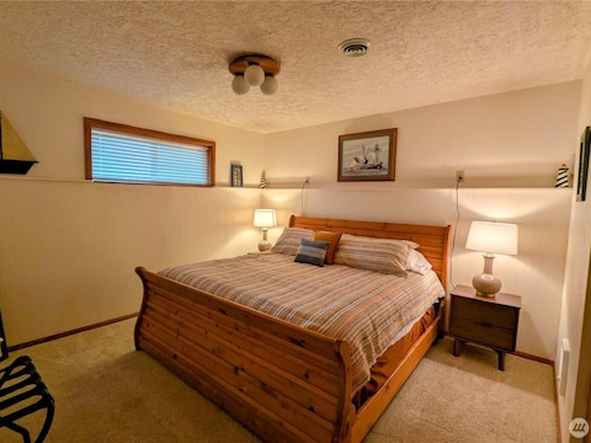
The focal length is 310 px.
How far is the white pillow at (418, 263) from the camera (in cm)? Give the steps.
Opposite edges: (406, 265), (431, 265)
True size: about 23.9 cm
Size in the image = 431 - 406 = 25 px
Depth = focal length * true size / size in the image = 310 * 23.9 / 25 = 296.4 cm
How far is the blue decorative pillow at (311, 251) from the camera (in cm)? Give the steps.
Opposite edges: (297, 250), (326, 255)
True size: about 30.8 cm
Size in the image = sqrt((326 - 297)^2 + (255 - 250)^2) = 29 px
Depth = focal length * true size / size in the image = 310 * 30.8 / 29 = 329.2 cm
